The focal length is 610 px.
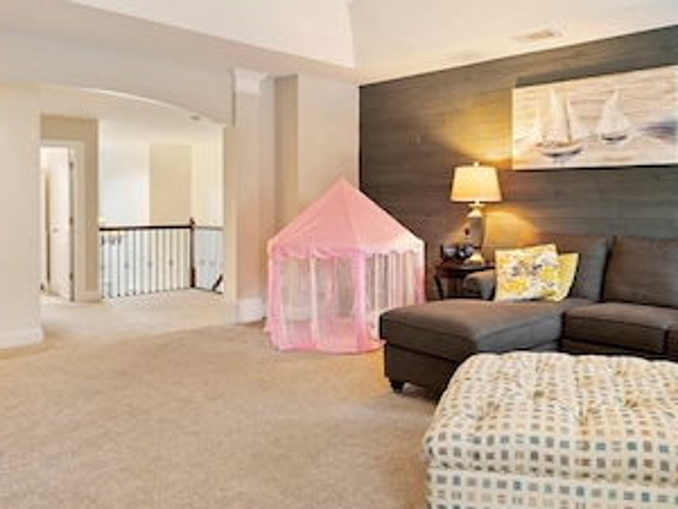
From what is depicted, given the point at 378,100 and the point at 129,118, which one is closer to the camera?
the point at 378,100

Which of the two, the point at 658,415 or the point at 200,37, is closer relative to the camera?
the point at 658,415

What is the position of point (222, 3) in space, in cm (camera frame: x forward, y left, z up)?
(457, 82, 187)

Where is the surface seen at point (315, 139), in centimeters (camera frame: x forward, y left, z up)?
(624, 19, 119)

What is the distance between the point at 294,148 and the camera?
6.15 metres

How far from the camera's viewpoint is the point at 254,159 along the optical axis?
6234 mm

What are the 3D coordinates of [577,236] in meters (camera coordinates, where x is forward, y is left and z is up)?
(4.51, -1.88, 0.14)

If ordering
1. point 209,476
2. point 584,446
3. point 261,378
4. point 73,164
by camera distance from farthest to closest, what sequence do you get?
point 73,164
point 261,378
point 209,476
point 584,446

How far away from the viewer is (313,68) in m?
5.80

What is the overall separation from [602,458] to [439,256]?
3.90m

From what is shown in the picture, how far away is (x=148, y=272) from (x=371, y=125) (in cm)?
477

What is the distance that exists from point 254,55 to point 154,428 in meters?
3.22

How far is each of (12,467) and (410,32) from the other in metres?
3.87

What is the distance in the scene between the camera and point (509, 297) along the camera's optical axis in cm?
417

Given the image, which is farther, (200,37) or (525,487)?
(200,37)

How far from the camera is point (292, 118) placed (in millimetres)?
6137

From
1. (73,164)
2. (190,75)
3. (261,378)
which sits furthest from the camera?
(73,164)

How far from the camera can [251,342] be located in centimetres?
537

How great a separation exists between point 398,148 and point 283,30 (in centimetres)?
173

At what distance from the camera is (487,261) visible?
5.20 metres

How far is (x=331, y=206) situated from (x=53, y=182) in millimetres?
5115

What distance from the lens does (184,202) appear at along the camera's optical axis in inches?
477

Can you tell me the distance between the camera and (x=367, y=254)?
15.8 feet
